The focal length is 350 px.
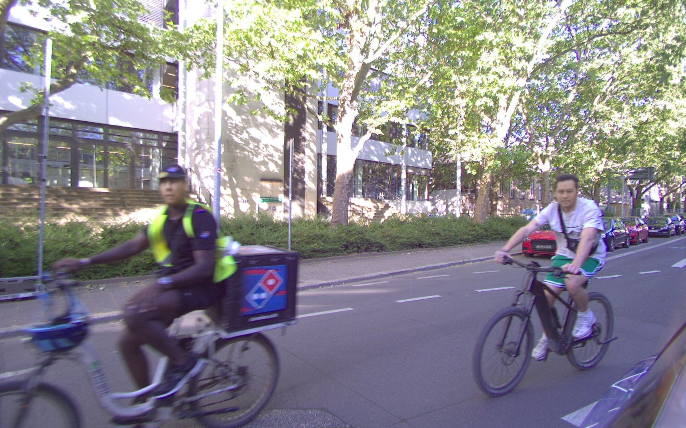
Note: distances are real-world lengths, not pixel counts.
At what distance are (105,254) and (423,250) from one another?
11688 millimetres

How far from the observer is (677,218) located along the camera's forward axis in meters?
28.0

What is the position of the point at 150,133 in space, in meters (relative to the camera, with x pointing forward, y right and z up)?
(20.07, -10.62, 4.16)

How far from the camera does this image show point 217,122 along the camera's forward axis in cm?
791

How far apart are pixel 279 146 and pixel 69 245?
40.4ft

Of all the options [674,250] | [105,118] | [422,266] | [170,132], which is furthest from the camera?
[170,132]

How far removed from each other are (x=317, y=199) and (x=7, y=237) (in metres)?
15.4

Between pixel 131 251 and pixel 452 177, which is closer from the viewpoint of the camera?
pixel 131 251

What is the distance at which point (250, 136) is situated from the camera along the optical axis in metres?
17.3

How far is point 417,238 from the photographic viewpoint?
42.7ft

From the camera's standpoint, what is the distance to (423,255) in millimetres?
11732

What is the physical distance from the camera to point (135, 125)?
724 inches

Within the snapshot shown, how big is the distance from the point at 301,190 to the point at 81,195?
9.76 metres

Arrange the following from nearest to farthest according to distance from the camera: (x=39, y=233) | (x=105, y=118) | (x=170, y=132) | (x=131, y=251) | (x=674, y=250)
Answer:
(x=131, y=251) < (x=39, y=233) < (x=674, y=250) < (x=105, y=118) < (x=170, y=132)

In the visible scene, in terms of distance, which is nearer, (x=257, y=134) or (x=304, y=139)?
(x=257, y=134)

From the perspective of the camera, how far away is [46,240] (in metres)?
6.73

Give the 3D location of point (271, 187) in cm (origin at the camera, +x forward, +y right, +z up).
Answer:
(1811, -340, 110)

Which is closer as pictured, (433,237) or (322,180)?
(433,237)

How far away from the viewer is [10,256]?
5964 millimetres

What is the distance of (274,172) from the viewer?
59.7ft

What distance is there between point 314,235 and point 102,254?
8.34 m

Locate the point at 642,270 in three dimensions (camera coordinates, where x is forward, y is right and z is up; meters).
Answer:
(9.46, 8.12, -1.56)

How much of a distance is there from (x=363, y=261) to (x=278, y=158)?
9.88 metres
